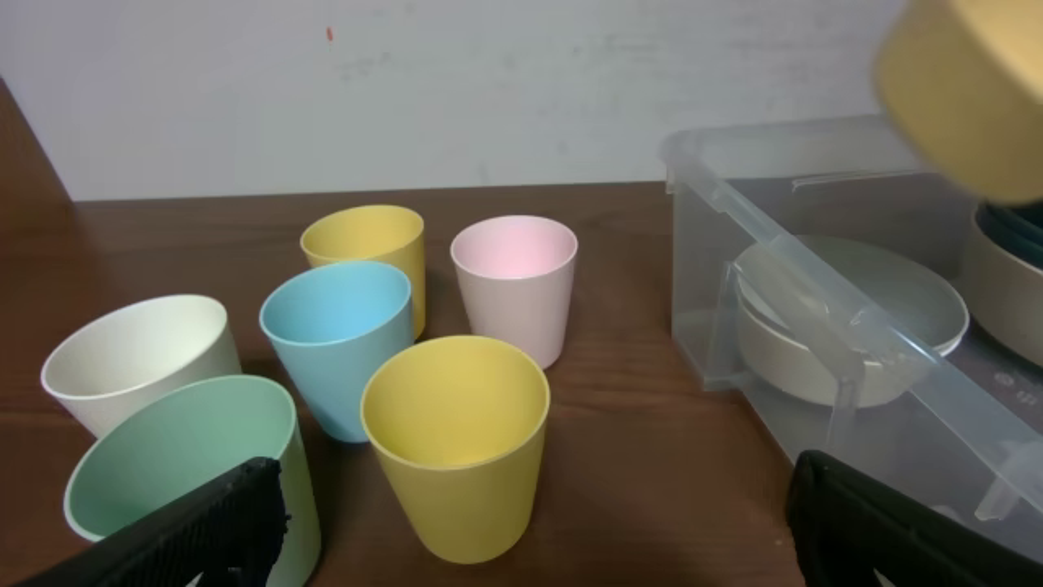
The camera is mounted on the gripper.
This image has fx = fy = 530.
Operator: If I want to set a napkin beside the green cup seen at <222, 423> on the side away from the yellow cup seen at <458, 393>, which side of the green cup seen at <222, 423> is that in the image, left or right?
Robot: Left
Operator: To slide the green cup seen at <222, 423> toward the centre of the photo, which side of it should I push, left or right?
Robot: Left
